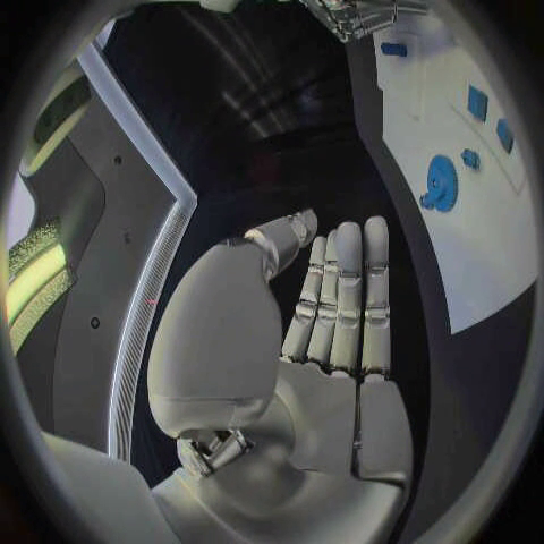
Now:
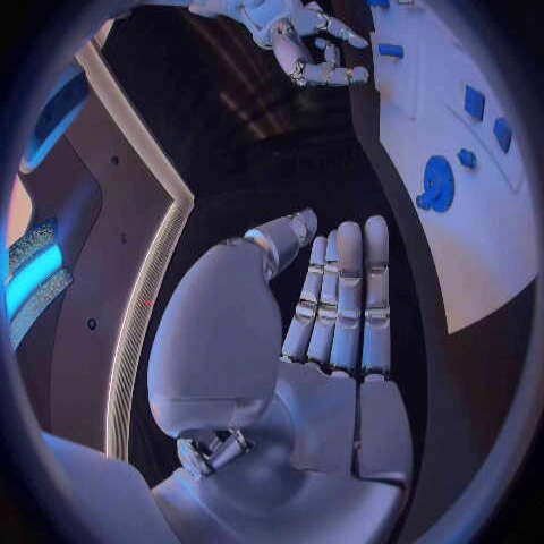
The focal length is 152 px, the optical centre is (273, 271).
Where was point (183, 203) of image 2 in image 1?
[185, 202]
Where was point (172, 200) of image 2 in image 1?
[175, 199]
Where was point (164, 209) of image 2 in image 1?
[167, 208]
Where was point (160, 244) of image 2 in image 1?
[163, 243]
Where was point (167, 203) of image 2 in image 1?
[170, 202]
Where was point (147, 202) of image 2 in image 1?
[150, 201]
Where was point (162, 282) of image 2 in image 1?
[165, 282]
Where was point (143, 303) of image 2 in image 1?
[146, 302]
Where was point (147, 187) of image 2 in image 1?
[150, 187]
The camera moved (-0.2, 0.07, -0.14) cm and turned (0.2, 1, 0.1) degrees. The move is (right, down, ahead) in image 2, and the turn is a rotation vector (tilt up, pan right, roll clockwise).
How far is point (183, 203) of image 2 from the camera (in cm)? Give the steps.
Same point in image 1: (185, 202)
Lens distortion: too large to triangulate
Depth by eye ≈ 148.3 cm
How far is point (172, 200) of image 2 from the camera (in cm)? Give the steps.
Same point in image 1: (175, 199)
Lens distortion: too large to triangulate
Depth by eye ≈ 140.1 cm
